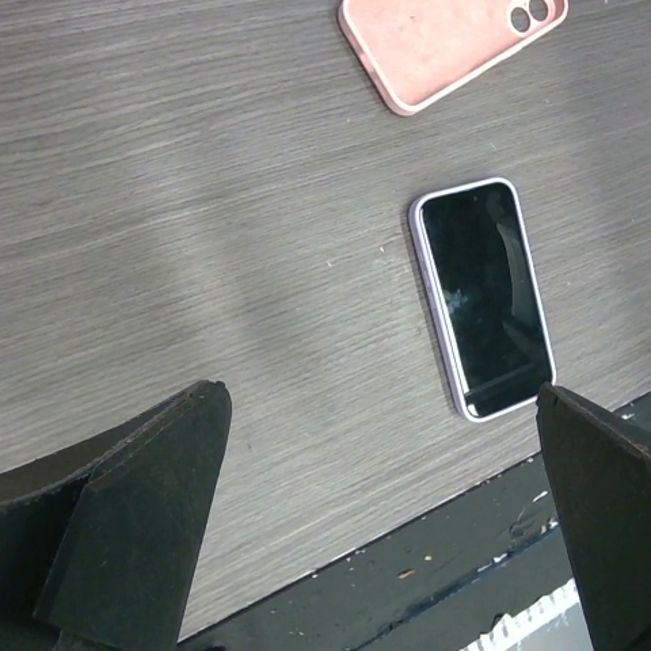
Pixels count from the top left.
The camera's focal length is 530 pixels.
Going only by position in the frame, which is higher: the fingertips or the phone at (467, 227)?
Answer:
the phone at (467, 227)
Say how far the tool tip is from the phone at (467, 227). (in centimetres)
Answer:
21.0
